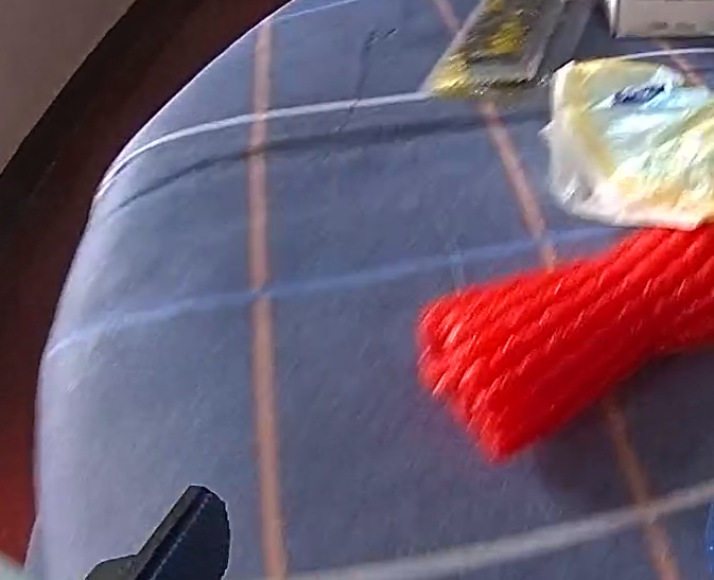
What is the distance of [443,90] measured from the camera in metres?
0.260

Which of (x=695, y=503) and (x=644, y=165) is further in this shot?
(x=644, y=165)

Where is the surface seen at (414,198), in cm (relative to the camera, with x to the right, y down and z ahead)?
(1.9, -3.1, 22.4)

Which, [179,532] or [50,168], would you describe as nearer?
[179,532]

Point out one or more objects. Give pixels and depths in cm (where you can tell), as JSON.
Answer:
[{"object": "crumpled yellowish plastic bag", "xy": [690, 146], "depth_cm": 16.0}, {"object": "flat dark wrapper", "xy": [520, 19], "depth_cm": 25.8}, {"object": "red foam net", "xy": [605, 332]}]

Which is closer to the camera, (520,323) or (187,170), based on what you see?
(520,323)

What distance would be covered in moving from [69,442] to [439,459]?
113 millimetres

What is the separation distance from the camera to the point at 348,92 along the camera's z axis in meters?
0.267

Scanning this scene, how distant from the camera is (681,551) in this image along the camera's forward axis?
5.23 inches

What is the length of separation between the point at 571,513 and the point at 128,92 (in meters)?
1.768

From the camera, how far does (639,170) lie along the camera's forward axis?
0.173 metres

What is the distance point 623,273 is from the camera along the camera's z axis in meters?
0.155

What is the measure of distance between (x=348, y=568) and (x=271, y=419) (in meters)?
0.048

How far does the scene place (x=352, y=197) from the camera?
0.228 m

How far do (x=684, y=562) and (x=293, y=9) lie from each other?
1.026 feet

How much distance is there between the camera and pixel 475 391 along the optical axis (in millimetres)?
147

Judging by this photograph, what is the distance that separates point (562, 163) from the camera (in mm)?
197

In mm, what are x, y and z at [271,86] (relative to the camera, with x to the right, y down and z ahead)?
(-40, -89, 277)
